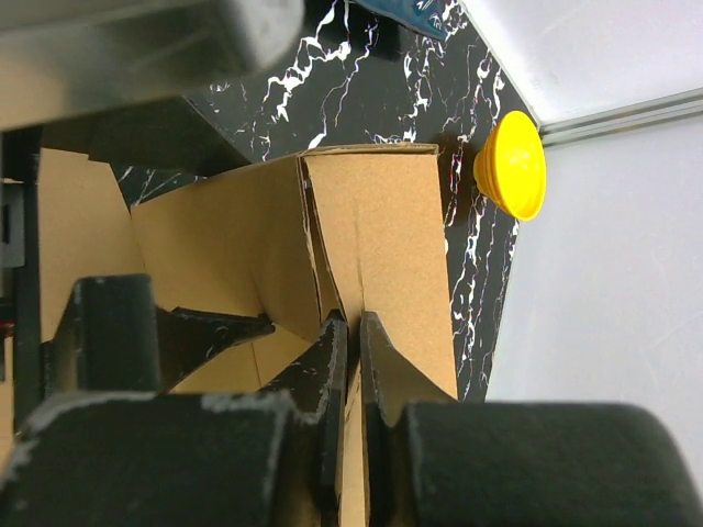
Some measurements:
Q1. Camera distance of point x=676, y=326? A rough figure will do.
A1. The camera is 48 cm from point x=676, y=326.

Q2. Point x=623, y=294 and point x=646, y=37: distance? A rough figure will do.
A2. About 31 cm, straight-line.

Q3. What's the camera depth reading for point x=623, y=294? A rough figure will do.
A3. Depth: 53 cm.

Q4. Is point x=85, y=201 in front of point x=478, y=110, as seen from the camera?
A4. Yes

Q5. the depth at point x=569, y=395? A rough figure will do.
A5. It's 52 cm away.

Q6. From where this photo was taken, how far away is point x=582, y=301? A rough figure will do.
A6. I'd estimate 56 cm.

